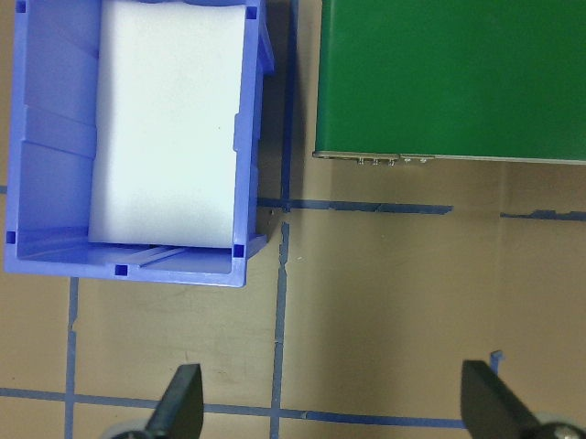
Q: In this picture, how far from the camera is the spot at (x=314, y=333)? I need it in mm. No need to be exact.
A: 479 millimeters, roughly.
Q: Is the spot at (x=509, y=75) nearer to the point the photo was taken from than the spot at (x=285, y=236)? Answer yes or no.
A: Yes
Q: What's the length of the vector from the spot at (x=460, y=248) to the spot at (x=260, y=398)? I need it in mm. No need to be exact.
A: Just about 281 millimeters.
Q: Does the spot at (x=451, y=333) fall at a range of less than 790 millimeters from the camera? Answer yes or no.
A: Yes
